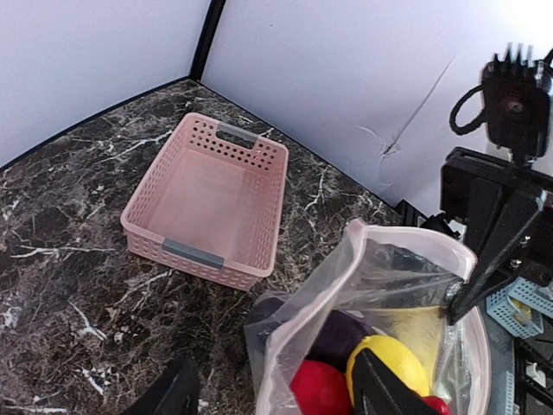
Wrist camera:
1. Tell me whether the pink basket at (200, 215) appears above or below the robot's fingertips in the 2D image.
above
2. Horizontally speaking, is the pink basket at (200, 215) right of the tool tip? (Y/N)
N
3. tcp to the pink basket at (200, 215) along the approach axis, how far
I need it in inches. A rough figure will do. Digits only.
15
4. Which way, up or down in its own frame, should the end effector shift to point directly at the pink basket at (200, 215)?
down
